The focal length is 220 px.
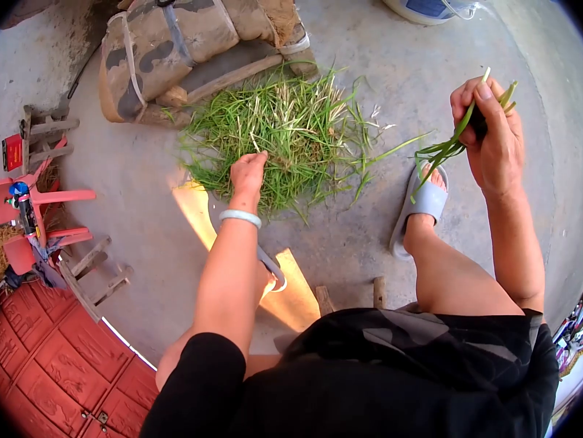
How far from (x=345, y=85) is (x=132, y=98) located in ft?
1.456

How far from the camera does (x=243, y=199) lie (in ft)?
1.254

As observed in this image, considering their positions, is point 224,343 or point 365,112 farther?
point 365,112

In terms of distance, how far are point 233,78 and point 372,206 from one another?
449 mm

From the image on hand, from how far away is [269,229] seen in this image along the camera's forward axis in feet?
2.061

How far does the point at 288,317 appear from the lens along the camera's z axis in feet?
2.449

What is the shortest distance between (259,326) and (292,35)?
0.937 metres

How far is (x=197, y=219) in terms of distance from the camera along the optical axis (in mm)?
667

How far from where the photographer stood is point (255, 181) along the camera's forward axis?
408 mm

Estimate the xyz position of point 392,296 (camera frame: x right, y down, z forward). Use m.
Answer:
(0.327, 0.250, 0.641)

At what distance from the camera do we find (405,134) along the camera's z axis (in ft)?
1.455

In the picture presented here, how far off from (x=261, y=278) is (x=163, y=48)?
0.577 metres

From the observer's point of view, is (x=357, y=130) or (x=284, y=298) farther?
(x=284, y=298)

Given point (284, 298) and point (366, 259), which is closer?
point (366, 259)

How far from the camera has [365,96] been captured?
431 millimetres

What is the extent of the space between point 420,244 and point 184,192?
0.648 meters

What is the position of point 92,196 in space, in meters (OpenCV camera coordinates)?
(-0.939, -0.102, 0.739)

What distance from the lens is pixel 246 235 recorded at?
0.346 metres

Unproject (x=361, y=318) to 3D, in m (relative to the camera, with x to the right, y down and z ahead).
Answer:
(0.098, 0.140, 0.282)

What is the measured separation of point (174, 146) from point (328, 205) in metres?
0.475

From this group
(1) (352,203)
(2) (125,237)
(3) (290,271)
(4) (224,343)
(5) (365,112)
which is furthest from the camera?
(2) (125,237)

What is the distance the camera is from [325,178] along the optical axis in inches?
21.09

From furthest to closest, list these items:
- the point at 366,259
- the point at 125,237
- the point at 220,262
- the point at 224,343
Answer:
the point at 125,237, the point at 366,259, the point at 220,262, the point at 224,343
